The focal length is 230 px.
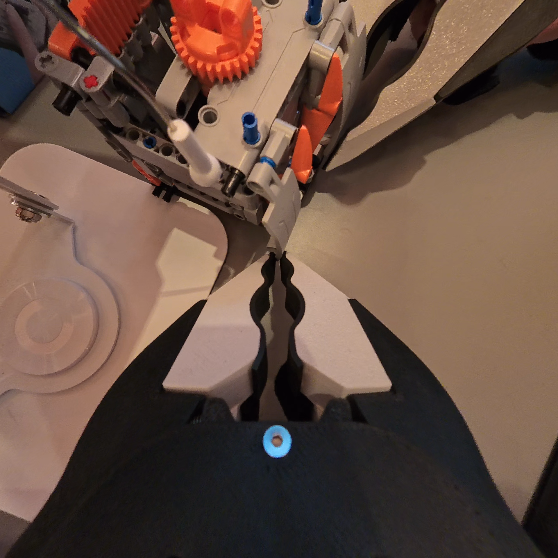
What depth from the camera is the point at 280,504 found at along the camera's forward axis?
4.1 centimetres

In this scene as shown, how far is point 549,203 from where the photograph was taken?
0.614 feet

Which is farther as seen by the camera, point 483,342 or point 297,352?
point 483,342

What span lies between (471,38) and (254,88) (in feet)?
0.34

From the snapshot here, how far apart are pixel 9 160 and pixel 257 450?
0.25 m

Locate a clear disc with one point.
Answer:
[60, 317]

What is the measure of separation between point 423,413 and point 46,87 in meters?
0.30

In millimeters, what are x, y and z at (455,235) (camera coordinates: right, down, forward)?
(136, -33, 181)

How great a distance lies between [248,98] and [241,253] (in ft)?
0.34

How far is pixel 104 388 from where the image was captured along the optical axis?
15.5cm

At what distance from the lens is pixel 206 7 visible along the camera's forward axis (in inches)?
2.83

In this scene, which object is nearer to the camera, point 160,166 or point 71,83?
point 71,83

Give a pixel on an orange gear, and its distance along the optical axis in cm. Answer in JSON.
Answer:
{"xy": [216, 39], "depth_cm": 7.3}

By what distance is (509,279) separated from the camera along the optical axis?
180 mm

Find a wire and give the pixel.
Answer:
[196, 154]

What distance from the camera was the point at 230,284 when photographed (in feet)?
0.34

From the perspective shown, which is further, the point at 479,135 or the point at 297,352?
the point at 479,135

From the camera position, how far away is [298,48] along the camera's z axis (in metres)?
0.08

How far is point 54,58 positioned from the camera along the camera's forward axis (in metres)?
0.08

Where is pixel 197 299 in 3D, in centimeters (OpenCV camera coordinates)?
(-5.7, 1.4, 16.4)

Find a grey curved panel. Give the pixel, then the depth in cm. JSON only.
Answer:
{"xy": [282, 211], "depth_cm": 9.6}
